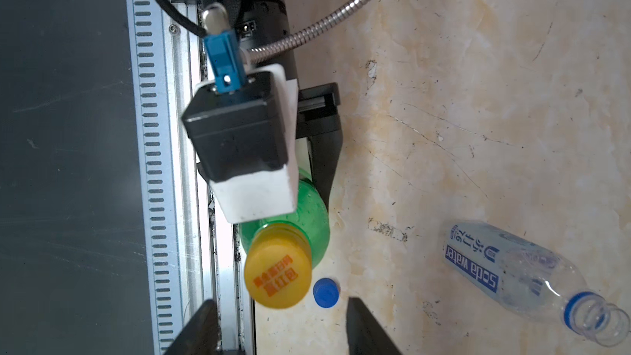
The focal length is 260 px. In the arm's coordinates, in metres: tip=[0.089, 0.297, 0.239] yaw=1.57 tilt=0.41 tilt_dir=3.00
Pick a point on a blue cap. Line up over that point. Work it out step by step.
Blue cap: pixel (326, 292)
Where the gripper would land: (282, 297)
Error right in the image ≈ 0.068 m
Error up in the image ≈ -0.104 m
Image right, in the arm's axes = (cos(yaw), sin(yaw)) = (cos(1.57), sin(1.57)) = (0.001, 1.000)
Image up, in the arm's axes = (-sin(yaw), cos(yaw)) = (-1.000, 0.001)
Move = error right × image right + error up × image up = 0.068 × (0.001, 1.000) + (-0.104) × (-1.000, 0.001) = (0.104, 0.068) m
New position = tip + move = (0.089, 0.297) + (0.104, 0.068) = (0.193, 0.365) m
Length of the move = √(0.104² + 0.068²) = 0.124 m
Lined up to begin with (within 0.02 m)? 0.124 ≥ 0.02, so no
